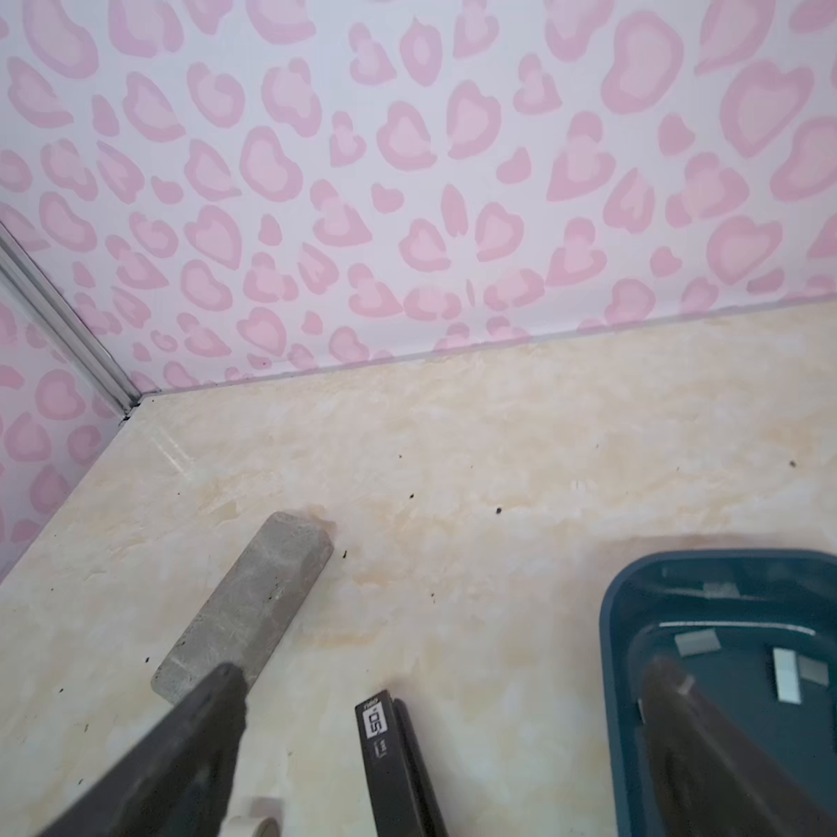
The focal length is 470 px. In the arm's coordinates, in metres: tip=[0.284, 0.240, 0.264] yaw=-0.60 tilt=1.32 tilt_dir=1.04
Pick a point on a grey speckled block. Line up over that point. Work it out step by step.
Grey speckled block: pixel (250, 602)
Spot straight below the gripper: below the picture
Gap right in the picture ≈ -0.210 m
Gap up in the picture ≈ 0.159 m
Picture right, in the arm's axes = (cos(yaw), sin(yaw)) = (cos(-0.60), sin(-0.60)) = (0.825, -0.565)
Picture up, in the arm's axes = (-sin(yaw), cos(yaw)) = (0.565, 0.825)
Move = gap right × picture right + gap up × picture up = -0.210 × (0.825, -0.565) + 0.159 × (0.565, 0.825) = (-0.083, 0.250) m
Goal = tip + move = (0.284, 0.240) + (-0.083, 0.250) = (0.201, 0.490) m
Distance to move = √((-0.083)² + 0.250²) = 0.263 m
Lined up before moving (within 0.02 m)? 0.263 ≥ 0.02, so no
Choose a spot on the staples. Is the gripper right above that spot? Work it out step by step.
Staples: pixel (787, 674)
Spot straight below the gripper: below the picture
Gap right in the picture ≈ 0.161 m
Gap up in the picture ≈ 0.078 m
Picture right, in the arm's axes = (cos(yaw), sin(yaw)) = (cos(-0.60), sin(-0.60)) = (0.825, -0.565)
Picture up, in the arm's axes = (-sin(yaw), cos(yaw)) = (0.565, 0.825)
Move = gap right × picture right + gap up × picture up = 0.161 × (0.825, -0.565) + 0.078 × (0.565, 0.825) = (0.177, -0.027) m
Goal = tip + move = (0.284, 0.240) + (0.177, -0.027) = (0.461, 0.213) m
Distance to move = √(0.177² + (-0.027)²) = 0.179 m
Lined up (within 0.02 m)? 0.179 ≥ 0.02, so no
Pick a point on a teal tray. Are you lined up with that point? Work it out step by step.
Teal tray: pixel (613, 653)
Spot straight below the gripper: below the picture
Gap right in the picture ≈ 0.058 m
Gap up in the picture ≈ 0.080 m
Picture right, in the arm's axes = (cos(yaw), sin(yaw)) = (cos(-0.60), sin(-0.60)) = (0.825, -0.565)
Picture up, in the arm's axes = (-sin(yaw), cos(yaw)) = (0.565, 0.825)
Move = gap right × picture right + gap up × picture up = 0.058 × (0.825, -0.565) + 0.080 × (0.565, 0.825) = (0.093, 0.033) m
Goal = tip + move = (0.284, 0.240) + (0.093, 0.033) = (0.377, 0.273) m
Distance to move = √(0.093² + 0.033²) = 0.099 m
Lined up (within 0.02 m)? 0.099 ≥ 0.02, so no
